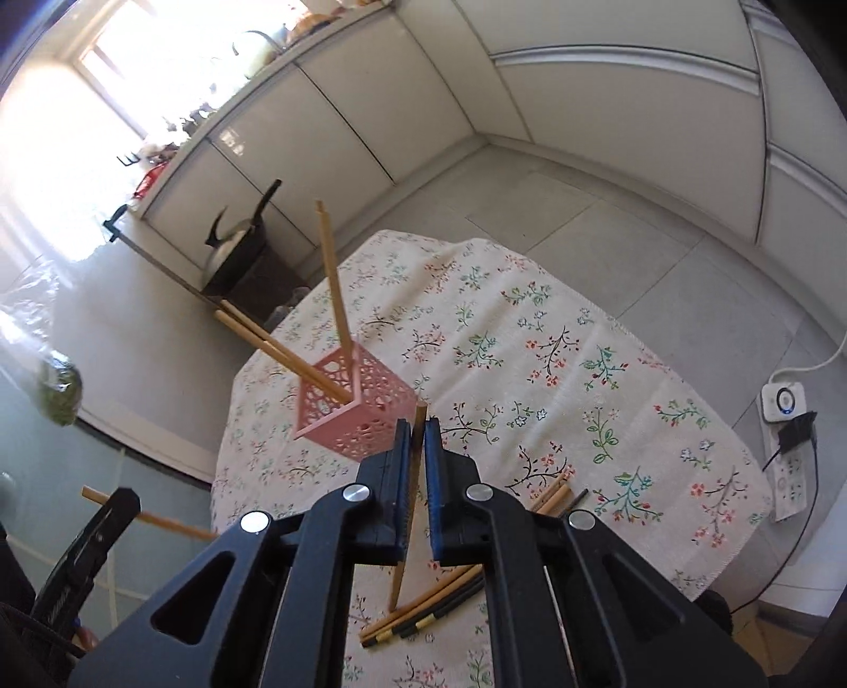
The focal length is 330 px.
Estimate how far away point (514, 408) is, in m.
0.273
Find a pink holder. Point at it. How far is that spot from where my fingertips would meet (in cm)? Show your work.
Where the fingertips would meet: pixel (421, 439), depth: about 12.9 cm
Pink holder: pixel (357, 428), depth: about 26.1 cm
Forward = object depth - fingertip depth = 26.1 - 12.9 = 13.2 cm
Right of the fingertips: about -5.1 cm
Down from the fingertips: about 2.9 cm
Straight-line distance = sqrt(forward^2 + right^2 + down^2) = sqrt(13.2^2 + (-5.1)^2 + 2.9^2) = 14.4 cm
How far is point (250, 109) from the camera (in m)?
0.779
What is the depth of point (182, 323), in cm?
83.9
